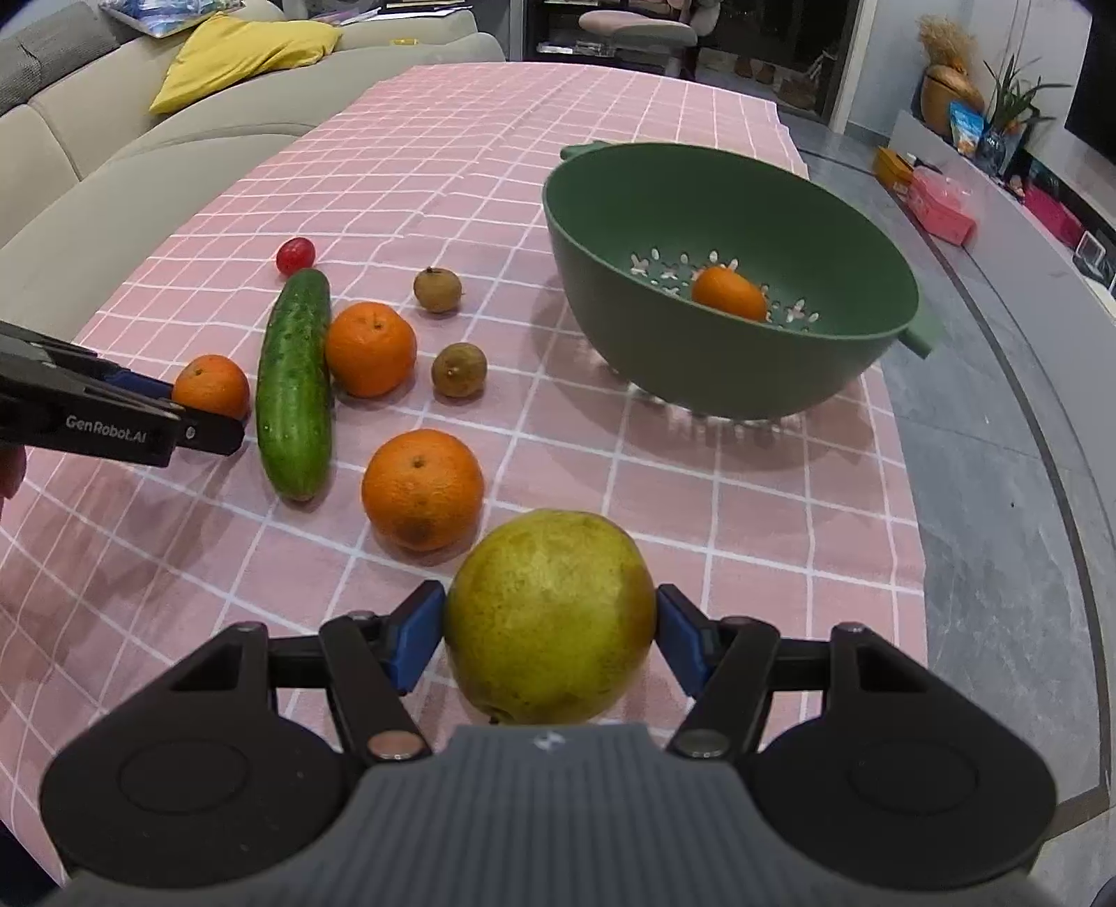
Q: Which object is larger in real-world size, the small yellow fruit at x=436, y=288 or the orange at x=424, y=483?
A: orange
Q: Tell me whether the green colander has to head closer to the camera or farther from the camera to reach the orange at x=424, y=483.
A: closer
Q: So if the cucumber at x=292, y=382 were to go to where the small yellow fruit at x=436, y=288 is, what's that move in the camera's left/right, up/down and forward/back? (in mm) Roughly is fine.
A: 52 to the right, 63 up, 65 forward
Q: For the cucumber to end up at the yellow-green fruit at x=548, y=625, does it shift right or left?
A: right
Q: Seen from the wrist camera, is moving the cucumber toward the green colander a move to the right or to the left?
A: right
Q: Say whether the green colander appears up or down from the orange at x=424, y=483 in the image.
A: up
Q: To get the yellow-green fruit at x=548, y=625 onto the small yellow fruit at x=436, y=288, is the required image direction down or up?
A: up
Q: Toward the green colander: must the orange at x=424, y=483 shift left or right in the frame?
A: right
